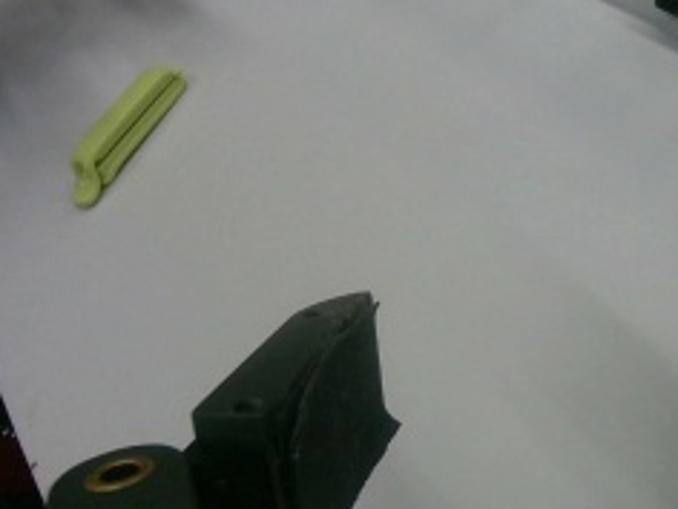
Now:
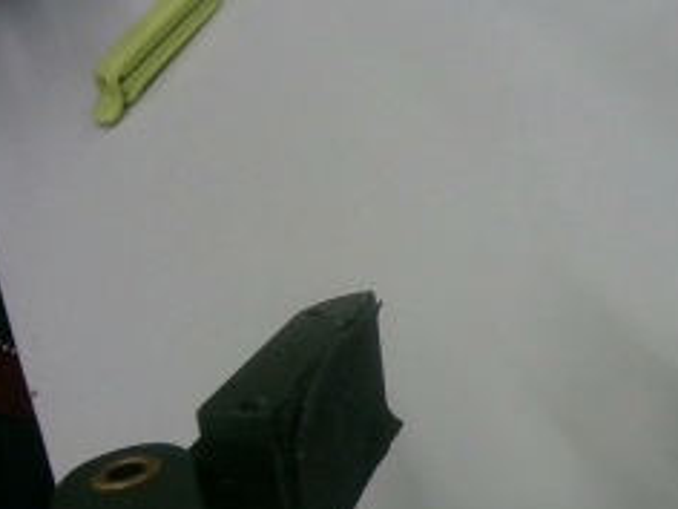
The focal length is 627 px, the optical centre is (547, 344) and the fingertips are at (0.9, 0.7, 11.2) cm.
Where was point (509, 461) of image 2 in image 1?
[509, 463]
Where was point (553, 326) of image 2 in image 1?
[537, 334]
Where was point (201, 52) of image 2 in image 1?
[172, 130]
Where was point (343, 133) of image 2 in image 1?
[314, 185]
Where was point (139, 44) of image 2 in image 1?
[112, 129]
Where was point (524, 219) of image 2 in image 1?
[494, 241]
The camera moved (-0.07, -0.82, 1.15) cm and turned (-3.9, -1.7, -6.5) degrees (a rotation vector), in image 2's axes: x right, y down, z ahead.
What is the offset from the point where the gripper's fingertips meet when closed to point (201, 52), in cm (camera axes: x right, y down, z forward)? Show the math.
Match in image 1: (172, 130)
Lens distortion: small
Corrected for the turn = (172, 130) rotated by (3.9, 1.7, 6.5) degrees = (216, 44)
Shift in x = 216 - 201 = 15 px
Pixels from centre = 216 - 547 = -331 px
Depth = (focal length · move right - pixels from centre · move ahead) / shift = (627 · (-0.07) - (-331) · 1.15) / 15 = (-43.89 - (-380.65)) / 15 = 336.76 / 15 = 22.5 cm
Right of the camera ≈ -12.6 cm
Down from the camera ≈ -10.6 cm
Offset = (right, down, depth) - fingertips = (-12.6, -10.6, 22.5) - (0.9, 0.7, 11.2) = (-13.5, -11.3, 11.3) cm
Is that point where the fingertips would close? no
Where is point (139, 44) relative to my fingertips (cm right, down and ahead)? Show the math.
Match in image 1: (112, 129)
Lens distortion: small
Corrected for the turn = (112, 129) rotated by (3.9, 1.7, 6.5) degrees = (157, 37)
Shift in x = 157 - 139 = 18 px
Pixels from centre = 157 - 547 = -390 px
Depth = (focal length · move right - pixels from centre · move ahead) / shift = (627 · (-0.07) - (-390) · 1.15) / 18 = (-43.89 - (-448.5)) / 18 = 404.61 / 18 = 22.5 cm
Right of the camera ≈ -14.9 cm
Down from the camera ≈ -10.8 cm
Offset = (right, down, depth) - fingertips = (-14.9, -10.8, 22.5) - (0.9, 0.7, 11.2) = (-15.8, -11.5, 11.3) cm
Is that point where the fingertips would close? no
